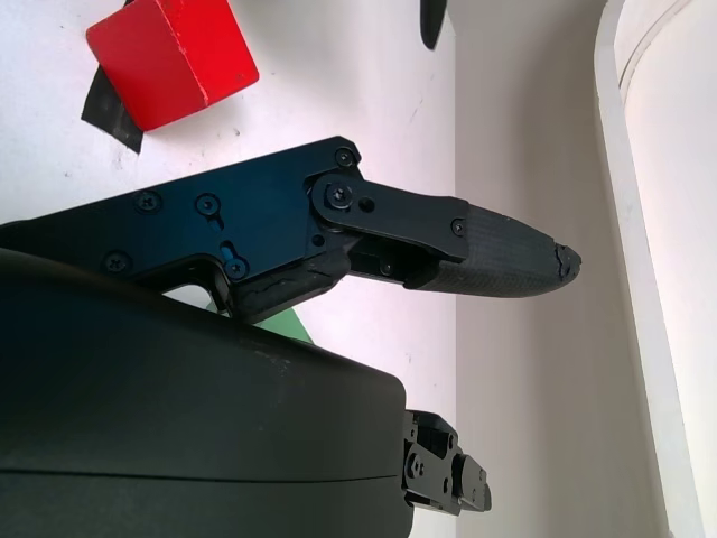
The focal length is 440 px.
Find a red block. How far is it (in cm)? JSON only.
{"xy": [175, 56], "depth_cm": 18.6}
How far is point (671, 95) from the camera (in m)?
0.927
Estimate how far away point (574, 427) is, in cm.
68.7
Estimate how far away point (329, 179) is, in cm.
8.6
